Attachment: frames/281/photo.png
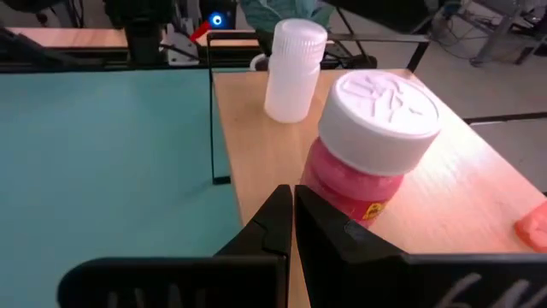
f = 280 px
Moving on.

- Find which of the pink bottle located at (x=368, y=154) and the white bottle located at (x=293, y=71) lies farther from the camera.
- The white bottle
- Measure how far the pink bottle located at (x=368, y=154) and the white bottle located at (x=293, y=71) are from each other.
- ~8.6 centimeters
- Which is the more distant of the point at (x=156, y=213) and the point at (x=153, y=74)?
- The point at (x=153, y=74)
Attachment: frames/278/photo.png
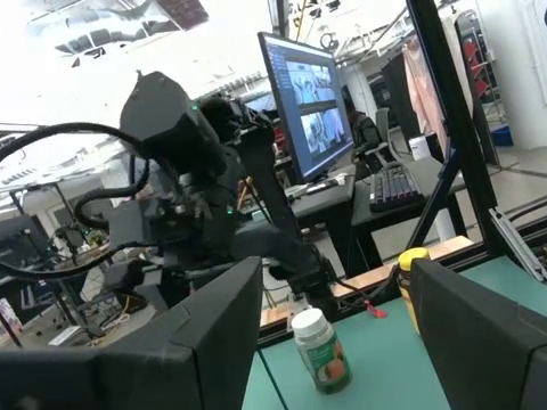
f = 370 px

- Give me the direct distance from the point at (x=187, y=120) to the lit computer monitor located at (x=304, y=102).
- ~88.2 centimeters
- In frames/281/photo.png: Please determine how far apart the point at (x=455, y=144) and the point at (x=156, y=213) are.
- ~28.4 centimeters
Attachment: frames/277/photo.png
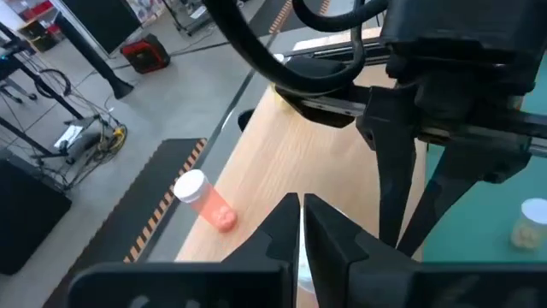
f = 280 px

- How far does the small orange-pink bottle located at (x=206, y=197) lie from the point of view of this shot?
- ~21.4 centimeters
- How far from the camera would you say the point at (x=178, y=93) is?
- ~287.4 centimeters
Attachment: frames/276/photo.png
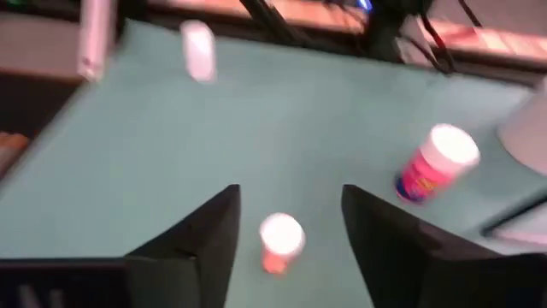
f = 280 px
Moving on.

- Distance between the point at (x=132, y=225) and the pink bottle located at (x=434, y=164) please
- ~25.6 centimeters
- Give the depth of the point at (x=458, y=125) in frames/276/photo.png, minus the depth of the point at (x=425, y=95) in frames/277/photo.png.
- 21.3 centimeters
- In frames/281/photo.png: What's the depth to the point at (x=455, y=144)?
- ~20.3 centimeters
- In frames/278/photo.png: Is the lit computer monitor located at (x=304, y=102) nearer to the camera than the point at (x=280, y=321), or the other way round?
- The point at (x=280, y=321)
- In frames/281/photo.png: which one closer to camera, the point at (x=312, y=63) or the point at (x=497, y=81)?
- The point at (x=312, y=63)
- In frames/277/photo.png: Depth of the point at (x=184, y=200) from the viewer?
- ~20.4 centimeters
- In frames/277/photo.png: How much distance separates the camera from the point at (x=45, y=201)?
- ~206.2 centimeters
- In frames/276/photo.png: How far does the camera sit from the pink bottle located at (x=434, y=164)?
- ~22.5 centimeters
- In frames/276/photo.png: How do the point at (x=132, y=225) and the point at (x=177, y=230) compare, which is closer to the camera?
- The point at (x=177, y=230)
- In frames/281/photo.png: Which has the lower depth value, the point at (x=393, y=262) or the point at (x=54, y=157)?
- The point at (x=393, y=262)
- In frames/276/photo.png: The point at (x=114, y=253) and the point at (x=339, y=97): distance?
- ~29.0 centimeters
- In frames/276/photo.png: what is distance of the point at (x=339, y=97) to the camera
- ~35.3 centimeters
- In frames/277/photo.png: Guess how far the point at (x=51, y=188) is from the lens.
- ~211.6 centimeters
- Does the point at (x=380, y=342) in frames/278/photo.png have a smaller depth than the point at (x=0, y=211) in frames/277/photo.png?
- Yes
